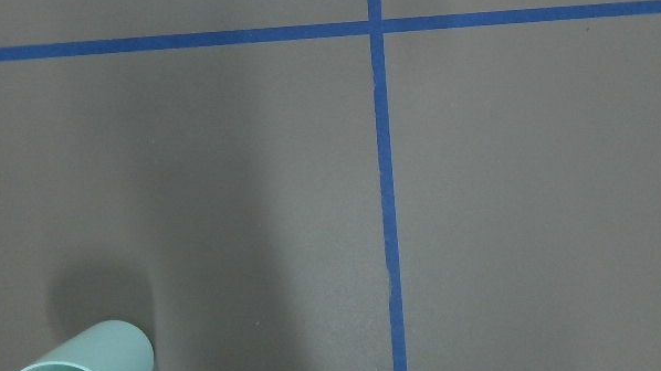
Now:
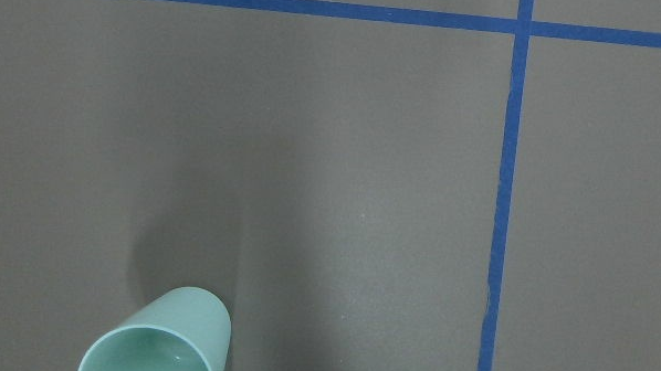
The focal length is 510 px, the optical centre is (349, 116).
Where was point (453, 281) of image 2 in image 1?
[355, 271]
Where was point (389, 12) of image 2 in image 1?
[249, 33]
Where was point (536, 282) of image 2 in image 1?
[431, 258]
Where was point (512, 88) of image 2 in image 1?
[376, 84]
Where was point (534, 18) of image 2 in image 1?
[383, 16]
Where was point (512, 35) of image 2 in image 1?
[367, 35]
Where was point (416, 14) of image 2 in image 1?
[274, 31]
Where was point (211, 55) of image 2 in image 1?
[91, 101]
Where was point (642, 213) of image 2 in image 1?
[517, 178]
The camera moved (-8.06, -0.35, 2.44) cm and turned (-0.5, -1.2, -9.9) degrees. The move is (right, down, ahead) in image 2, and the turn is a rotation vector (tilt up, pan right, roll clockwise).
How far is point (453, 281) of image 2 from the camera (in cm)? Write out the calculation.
Same point in image 1: (355, 271)
Lens distortion: small
With the camera's turn undone = (355, 271) rotated by (0.5, 1.2, 9.9) degrees = (339, 266)
Parallax in x = 339 - 453 = -114 px
Pixels from centre = 339 - 349 = -10 px
Depth = (focal length × move right - pixels from centre × move ahead) / parallax = (510 × (-8.06) - (-10) × 2.44) / (-114) = (-4110.6 - (-24.4)) / (-114) = -4086.2 / (-114) = 35.8 cm
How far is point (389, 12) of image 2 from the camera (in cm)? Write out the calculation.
Same point in image 1: (249, 33)
Lens distortion: small
With the camera's turn undone = (249, 33) rotated by (0.5, 1.2, 9.9) degrees = (276, 14)
Parallax in x = 276 - 389 = -113 px
Pixels from centre = 276 - 349 = -73 px
Depth = (focal length × move right - pixels from centre × move ahead) / parallax = (510 × (-8.06) - (-73) × 2.44) / (-113) = (-4110.6 - (-178.12)) / (-113) = -3932.48 / (-113) = 34.8 cm
